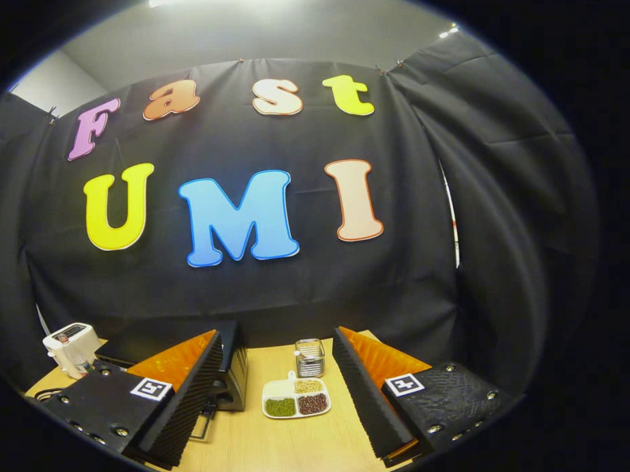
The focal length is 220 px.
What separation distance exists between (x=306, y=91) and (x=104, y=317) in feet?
3.985

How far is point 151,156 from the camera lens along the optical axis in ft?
1.677

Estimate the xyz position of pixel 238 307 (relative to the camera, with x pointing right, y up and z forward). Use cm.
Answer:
(-22.6, -24.8, 60.0)

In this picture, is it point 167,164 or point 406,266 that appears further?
point 406,266

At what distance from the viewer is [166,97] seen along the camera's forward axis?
513mm

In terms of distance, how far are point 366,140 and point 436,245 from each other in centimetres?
49.2

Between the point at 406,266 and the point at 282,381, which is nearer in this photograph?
the point at 282,381

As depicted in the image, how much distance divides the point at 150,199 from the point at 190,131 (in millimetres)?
287

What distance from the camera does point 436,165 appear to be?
706 millimetres

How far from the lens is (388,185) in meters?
0.712

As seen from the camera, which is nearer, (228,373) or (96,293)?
(228,373)

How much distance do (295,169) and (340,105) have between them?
14.54 inches

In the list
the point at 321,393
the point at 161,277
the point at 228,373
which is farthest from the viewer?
the point at 161,277

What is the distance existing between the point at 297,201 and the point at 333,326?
1.582ft

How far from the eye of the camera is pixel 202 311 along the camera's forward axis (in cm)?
57.0

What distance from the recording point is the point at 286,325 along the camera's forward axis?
64.5 cm

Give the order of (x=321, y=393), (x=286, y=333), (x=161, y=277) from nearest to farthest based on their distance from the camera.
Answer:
1. (x=321, y=393)
2. (x=161, y=277)
3. (x=286, y=333)

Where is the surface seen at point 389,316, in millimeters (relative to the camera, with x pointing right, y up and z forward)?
(288, -326, 716)

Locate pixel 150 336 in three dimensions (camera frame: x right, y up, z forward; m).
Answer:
(-0.392, -0.289, 0.366)

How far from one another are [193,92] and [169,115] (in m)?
0.141

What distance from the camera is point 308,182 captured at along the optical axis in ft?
2.119

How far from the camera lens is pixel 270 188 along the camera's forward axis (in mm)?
615

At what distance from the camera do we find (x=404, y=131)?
0.705m
